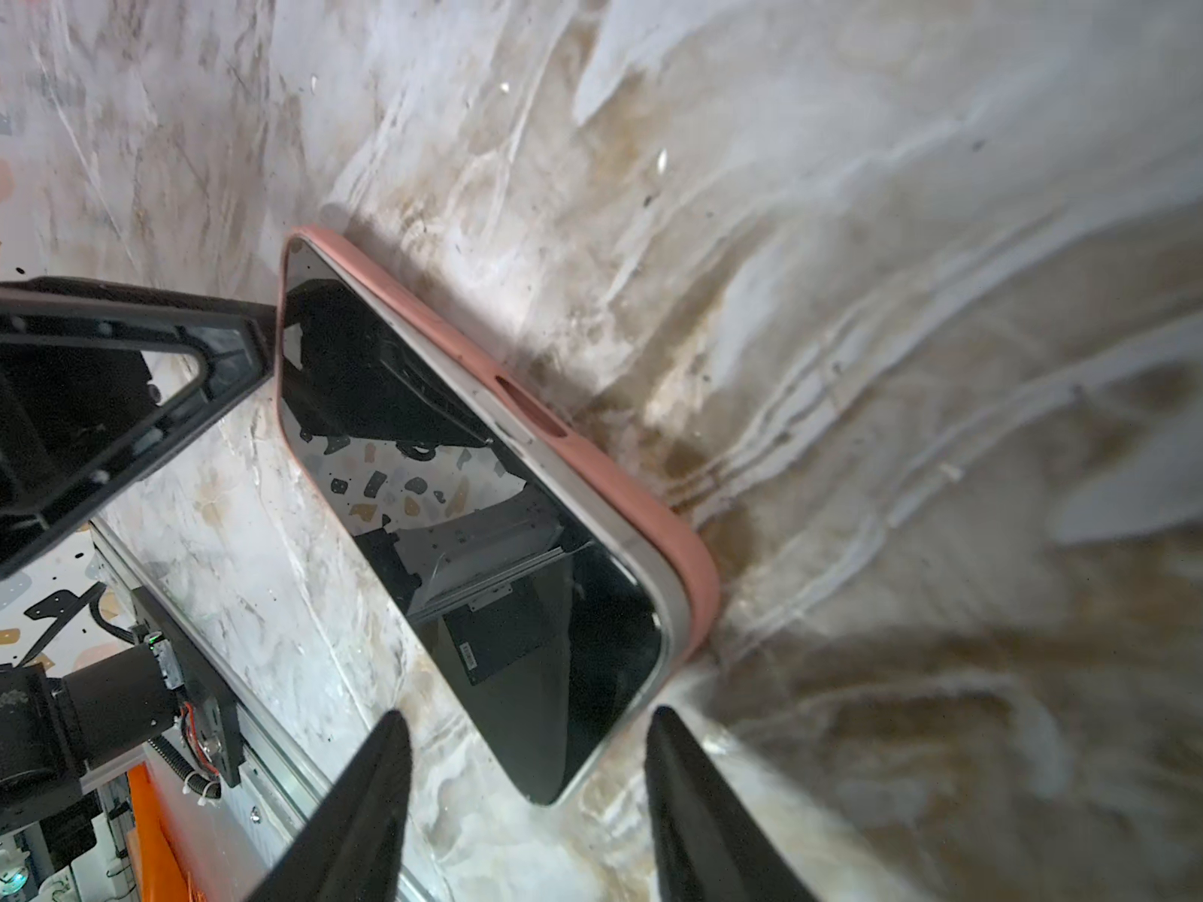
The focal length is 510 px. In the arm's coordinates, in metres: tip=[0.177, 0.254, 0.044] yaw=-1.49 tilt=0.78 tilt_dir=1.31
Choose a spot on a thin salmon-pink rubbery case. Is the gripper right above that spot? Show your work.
Thin salmon-pink rubbery case: pixel (652, 518)
Spot straight below the gripper: (553, 711)
Gap right in the image ≈ 0.014 m
Gap up in the image ≈ 0.039 m
Image right, in the arm's axes = (cos(yaw), sin(yaw)) = (cos(-1.49), sin(-1.49)) = (0.081, -0.997)
Image up, in the arm's axes = (-sin(yaw), cos(yaw)) = (0.997, 0.081)
Move = gap right · image right + gap up · image up = 0.014 · (0.081, -0.997) + 0.039 · (0.997, 0.081) = (0.040, -0.011) m
Goal = tip + move = (0.177, 0.254) + (0.040, -0.011) = (0.217, 0.243) m
Length of the move = √(0.040² + (-0.011)²) = 0.041 m
Lined up (within 0.02 m)? 0.041 ≥ 0.02, so no
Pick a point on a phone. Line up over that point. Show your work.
Phone: pixel (551, 580)
Spot straight below the gripper: (553, 711)
Gap right in the image ≈ -0.001 m
Gap up in the image ≈ 0.026 m
Image right, in the arm's axes = (cos(yaw), sin(yaw)) = (cos(-1.49), sin(-1.49)) = (0.081, -0.997)
Image up, in the arm's axes = (-sin(yaw), cos(yaw)) = (0.997, 0.081)
Move = gap right · image right + gap up · image up = -0.001 · (0.081, -0.997) + 0.026 · (0.997, 0.081) = (0.026, 0.003) m
Goal = tip + move = (0.177, 0.254) + (0.026, 0.003) = (0.203, 0.257) m
Length of the move = √(0.026² + 0.003²) = 0.026 m
Lined up before the move (within 0.02 m)? 0.026 ≥ 0.02, so no
